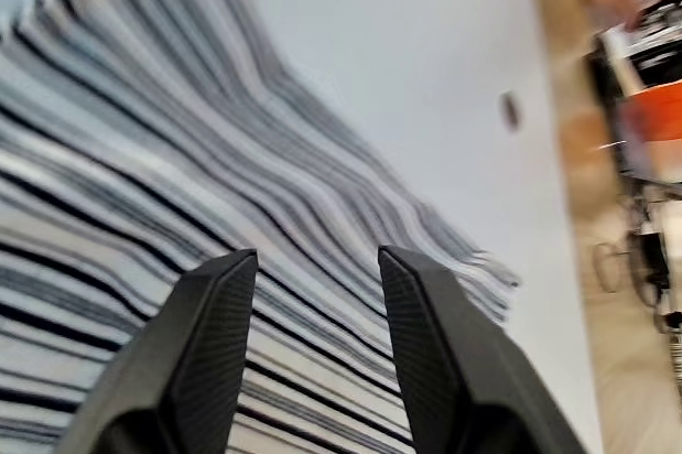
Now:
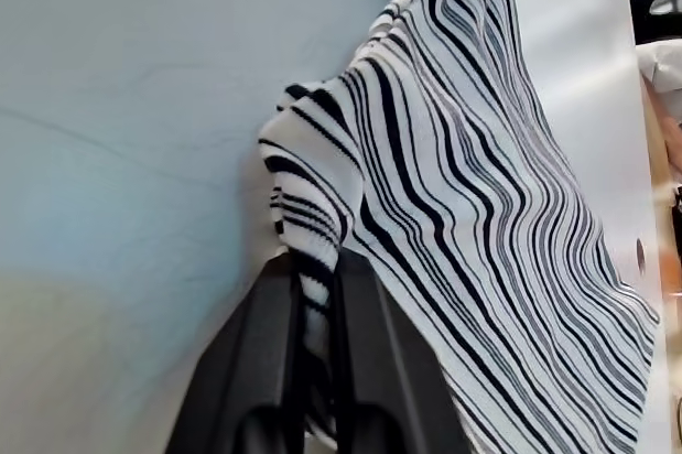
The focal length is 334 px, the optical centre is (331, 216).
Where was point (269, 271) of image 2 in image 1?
on the gripper
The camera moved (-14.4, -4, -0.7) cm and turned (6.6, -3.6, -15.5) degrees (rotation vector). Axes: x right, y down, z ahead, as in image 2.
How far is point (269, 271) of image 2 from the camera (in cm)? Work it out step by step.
Same point in image 1: it moves with the camera, so can't triangulate
Estimated depth ≈ 7.6 cm
